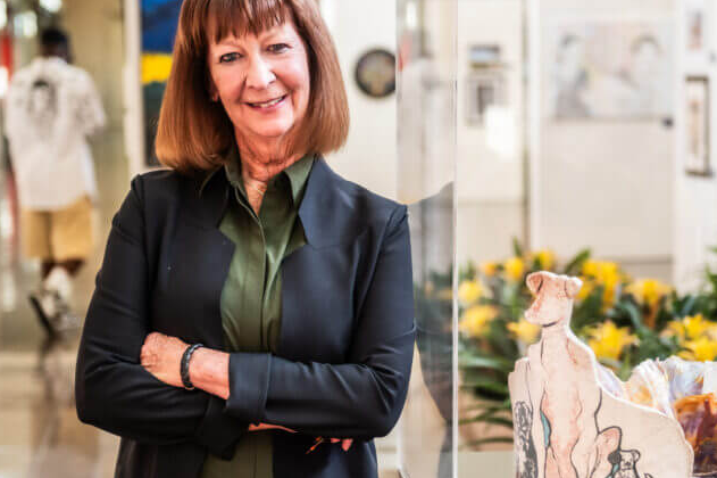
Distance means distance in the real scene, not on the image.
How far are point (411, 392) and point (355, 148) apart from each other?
9.13 meters

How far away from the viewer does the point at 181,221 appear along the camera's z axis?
2.02 metres

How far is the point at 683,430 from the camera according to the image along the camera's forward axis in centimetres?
214

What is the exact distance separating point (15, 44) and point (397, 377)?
30.8m

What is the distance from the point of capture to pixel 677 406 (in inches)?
87.4

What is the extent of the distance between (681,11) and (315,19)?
7.85 meters

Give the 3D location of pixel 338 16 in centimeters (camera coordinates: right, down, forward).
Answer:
(-16, -180, 1144)

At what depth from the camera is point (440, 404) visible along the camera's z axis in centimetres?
212

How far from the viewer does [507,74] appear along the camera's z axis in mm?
8905

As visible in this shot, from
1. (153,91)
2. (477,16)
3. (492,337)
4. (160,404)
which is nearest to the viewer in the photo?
(160,404)

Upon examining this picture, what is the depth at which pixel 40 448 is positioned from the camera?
593cm

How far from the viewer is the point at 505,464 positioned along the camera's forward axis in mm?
2337

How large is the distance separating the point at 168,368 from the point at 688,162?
7.78 metres

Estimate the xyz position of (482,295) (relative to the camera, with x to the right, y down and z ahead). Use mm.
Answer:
(442, 201, 4988)

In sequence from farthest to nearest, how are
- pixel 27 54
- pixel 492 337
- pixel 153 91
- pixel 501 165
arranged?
pixel 27 54 → pixel 153 91 → pixel 501 165 → pixel 492 337

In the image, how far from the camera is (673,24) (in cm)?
972

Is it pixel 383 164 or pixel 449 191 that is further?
pixel 383 164

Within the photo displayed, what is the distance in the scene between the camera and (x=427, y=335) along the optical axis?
221 cm

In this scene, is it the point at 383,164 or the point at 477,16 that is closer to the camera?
the point at 477,16

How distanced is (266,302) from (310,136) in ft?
0.82

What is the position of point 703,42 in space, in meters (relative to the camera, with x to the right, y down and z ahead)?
(2.22, -1.26, 8.97)

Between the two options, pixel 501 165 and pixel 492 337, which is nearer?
pixel 492 337

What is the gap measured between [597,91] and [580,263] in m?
5.08
